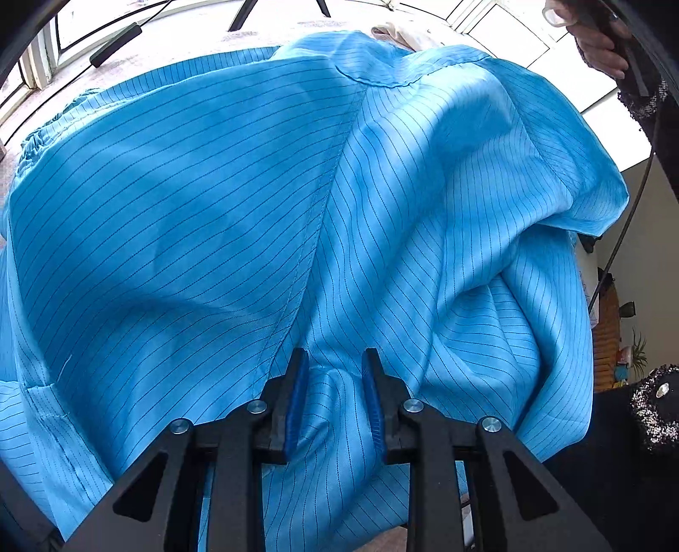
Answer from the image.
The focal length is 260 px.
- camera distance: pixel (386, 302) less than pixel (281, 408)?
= no
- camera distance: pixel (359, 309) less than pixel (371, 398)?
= no
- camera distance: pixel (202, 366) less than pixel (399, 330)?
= yes
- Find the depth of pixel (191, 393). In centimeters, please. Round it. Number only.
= 9
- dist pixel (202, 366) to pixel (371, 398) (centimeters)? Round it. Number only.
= 7
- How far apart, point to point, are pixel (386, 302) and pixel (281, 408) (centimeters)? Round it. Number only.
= 7
